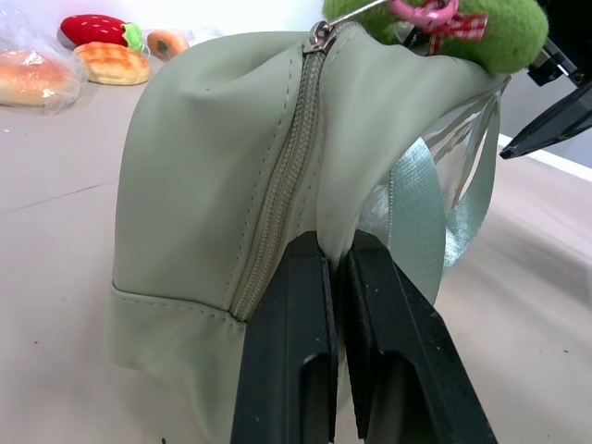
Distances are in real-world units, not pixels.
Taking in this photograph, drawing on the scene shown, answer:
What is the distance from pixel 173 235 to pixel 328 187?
55mm

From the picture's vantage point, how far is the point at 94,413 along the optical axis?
151 millimetres

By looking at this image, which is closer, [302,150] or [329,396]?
[329,396]

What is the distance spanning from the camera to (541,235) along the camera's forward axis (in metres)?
0.392

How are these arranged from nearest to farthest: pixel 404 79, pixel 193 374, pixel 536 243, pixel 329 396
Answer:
pixel 329 396 < pixel 404 79 < pixel 193 374 < pixel 536 243

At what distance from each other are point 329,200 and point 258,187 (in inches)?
1.09

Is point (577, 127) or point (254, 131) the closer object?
point (254, 131)

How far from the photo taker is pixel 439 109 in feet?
0.333

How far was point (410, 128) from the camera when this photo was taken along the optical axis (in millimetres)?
92

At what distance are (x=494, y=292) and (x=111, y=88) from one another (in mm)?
480

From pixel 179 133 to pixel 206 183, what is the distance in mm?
17

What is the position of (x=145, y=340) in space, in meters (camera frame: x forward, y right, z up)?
(0.132, -0.056, -0.044)

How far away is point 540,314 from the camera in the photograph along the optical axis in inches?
10.87

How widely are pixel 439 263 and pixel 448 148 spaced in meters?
0.050

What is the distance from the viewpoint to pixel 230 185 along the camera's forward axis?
0.108 metres

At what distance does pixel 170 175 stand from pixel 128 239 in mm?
27

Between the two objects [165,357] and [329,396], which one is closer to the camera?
[329,396]

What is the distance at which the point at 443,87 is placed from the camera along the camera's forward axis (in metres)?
0.102

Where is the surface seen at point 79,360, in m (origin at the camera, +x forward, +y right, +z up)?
(0.169, -0.103, -0.065)

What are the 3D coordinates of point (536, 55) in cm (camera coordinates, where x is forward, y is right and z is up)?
(11.6, 7.6, 5.3)

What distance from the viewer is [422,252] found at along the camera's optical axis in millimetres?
118

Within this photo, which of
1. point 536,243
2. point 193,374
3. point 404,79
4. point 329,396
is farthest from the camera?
point 536,243

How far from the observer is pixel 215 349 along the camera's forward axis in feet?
0.400
